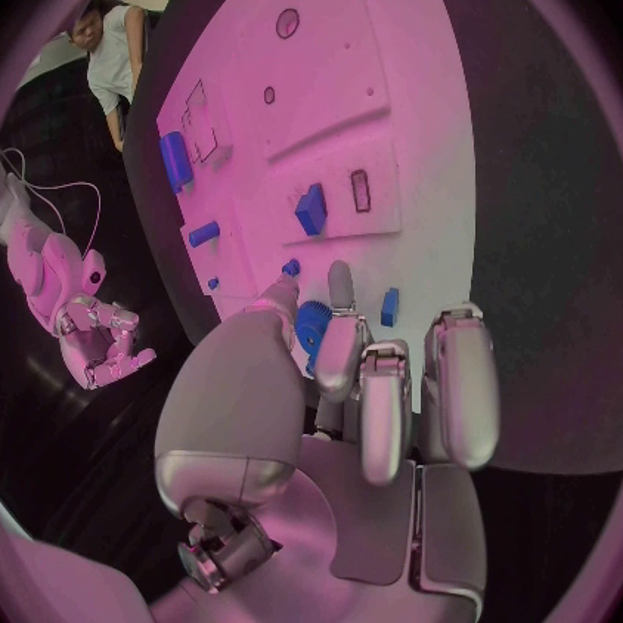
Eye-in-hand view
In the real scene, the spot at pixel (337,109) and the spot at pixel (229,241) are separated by 176 mm, point to point.
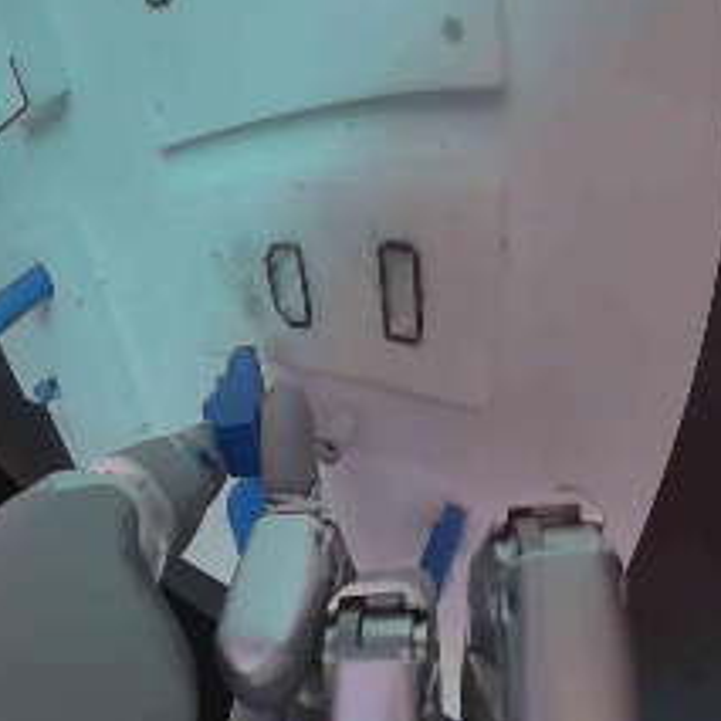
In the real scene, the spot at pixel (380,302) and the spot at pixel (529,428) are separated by 52 mm, point to point.
